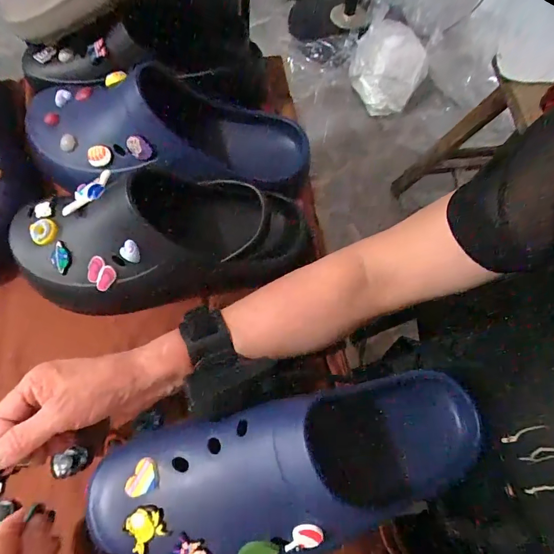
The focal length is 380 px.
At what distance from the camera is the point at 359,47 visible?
1.21 m

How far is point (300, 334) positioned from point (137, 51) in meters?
0.36

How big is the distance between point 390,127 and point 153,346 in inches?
44.29

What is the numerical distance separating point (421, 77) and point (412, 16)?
223mm

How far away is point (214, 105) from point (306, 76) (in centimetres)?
100.8

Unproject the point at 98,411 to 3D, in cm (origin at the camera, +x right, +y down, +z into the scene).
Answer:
(-12.9, 9.7, 27.3)

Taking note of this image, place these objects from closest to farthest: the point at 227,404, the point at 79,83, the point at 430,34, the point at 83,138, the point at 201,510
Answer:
the point at 201,510 → the point at 227,404 → the point at 83,138 → the point at 79,83 → the point at 430,34

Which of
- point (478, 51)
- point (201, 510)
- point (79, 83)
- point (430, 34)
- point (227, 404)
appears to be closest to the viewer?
point (201, 510)

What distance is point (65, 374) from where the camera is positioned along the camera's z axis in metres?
0.28

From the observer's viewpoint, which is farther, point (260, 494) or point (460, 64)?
point (460, 64)

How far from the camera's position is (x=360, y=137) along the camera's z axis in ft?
3.96

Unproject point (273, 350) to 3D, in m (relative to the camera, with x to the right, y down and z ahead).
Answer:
(-0.003, 0.063, 0.323)

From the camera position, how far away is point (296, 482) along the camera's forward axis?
271mm

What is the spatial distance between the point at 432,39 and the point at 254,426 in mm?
1323

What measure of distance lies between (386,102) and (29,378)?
1.20 m

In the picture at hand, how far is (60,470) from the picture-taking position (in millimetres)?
318

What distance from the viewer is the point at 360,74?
1.15 m

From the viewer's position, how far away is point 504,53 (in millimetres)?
731

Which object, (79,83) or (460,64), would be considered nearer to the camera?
(79,83)

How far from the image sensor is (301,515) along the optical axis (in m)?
0.26

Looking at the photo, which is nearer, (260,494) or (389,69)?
(260,494)

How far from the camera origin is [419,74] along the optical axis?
1.17 meters

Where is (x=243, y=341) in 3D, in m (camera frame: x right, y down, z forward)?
(-0.029, 0.054, 0.319)
